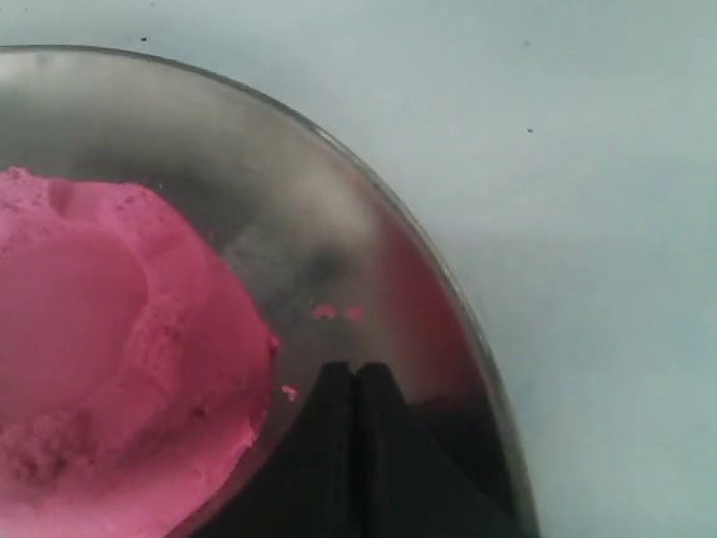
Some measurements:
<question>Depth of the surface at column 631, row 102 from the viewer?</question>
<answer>18.2 cm.</answer>
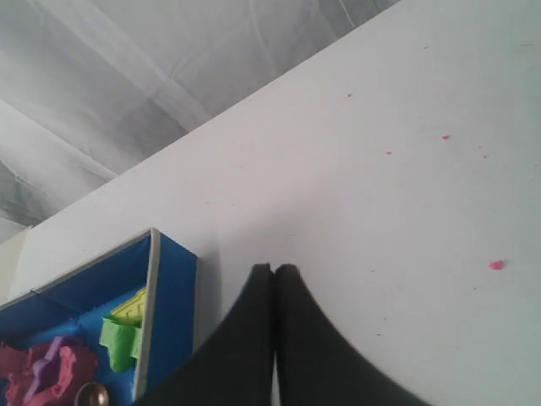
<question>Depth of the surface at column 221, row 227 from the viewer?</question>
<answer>55.6 cm.</answer>
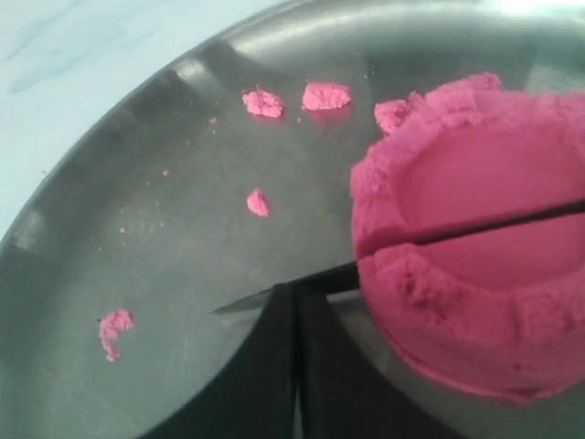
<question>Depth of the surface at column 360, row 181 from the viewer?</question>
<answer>10.3 cm.</answer>
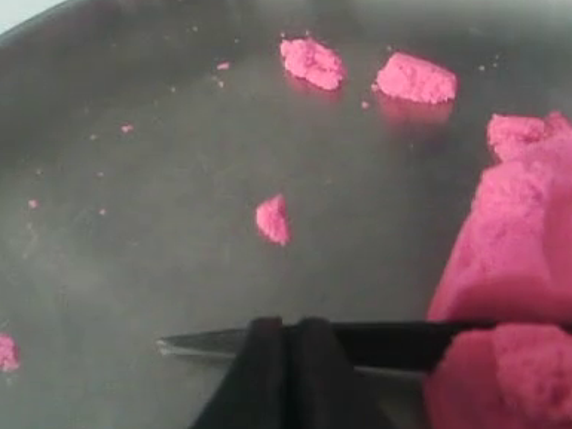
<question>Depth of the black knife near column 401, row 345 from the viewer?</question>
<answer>11.2 cm.</answer>
